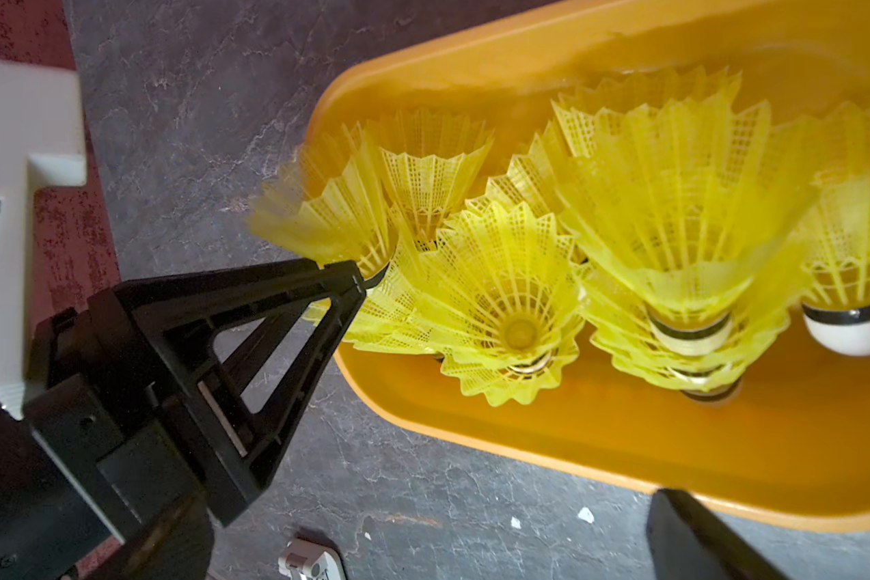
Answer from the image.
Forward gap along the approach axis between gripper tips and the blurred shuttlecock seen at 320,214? approx. 12.7 cm
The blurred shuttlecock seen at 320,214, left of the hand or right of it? left
